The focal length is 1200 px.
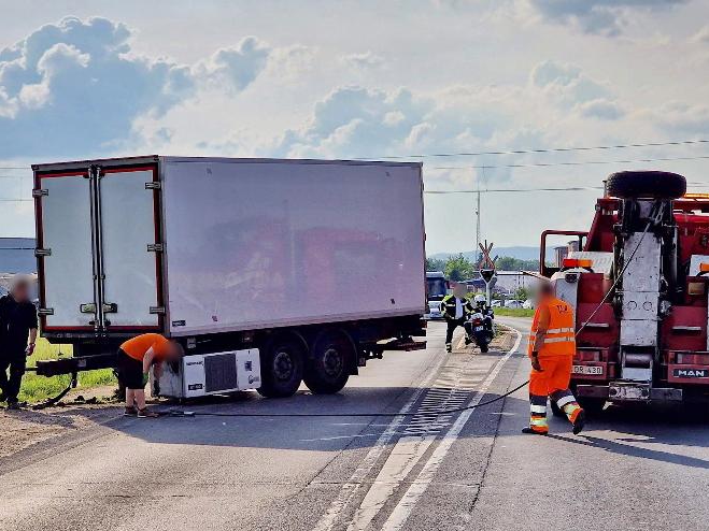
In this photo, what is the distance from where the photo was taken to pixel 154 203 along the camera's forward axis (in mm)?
15656

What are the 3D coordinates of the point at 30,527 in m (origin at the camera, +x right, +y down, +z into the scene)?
(-2.21, 1.79, 8.20)

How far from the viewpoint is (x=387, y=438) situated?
41.6 feet

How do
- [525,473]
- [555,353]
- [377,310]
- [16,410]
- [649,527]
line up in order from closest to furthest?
[649,527] → [525,473] → [555,353] → [16,410] → [377,310]

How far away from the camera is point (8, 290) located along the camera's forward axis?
1723 centimetres

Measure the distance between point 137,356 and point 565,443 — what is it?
5.60 metres

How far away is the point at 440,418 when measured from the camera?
14541 millimetres

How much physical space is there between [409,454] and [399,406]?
4634 mm

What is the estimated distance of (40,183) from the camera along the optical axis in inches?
652

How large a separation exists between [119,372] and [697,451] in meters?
7.55

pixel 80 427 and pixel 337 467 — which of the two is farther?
pixel 80 427

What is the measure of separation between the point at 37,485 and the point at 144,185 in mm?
6371

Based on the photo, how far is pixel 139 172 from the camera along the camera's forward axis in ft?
51.7

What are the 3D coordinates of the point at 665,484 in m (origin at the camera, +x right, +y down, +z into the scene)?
(2.53, 1.78, 9.74)

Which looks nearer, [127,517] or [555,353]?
[127,517]

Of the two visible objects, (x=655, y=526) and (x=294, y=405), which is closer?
(x=655, y=526)

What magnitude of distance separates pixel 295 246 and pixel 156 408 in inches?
126

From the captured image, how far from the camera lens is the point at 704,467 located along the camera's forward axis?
35.2ft

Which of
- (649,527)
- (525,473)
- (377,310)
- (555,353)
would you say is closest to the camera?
(649,527)

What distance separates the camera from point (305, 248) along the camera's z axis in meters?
17.6

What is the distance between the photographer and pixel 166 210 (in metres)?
15.6

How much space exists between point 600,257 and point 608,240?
25.3 inches

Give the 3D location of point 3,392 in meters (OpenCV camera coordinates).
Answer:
(-4.83, 1.76, 16.54)
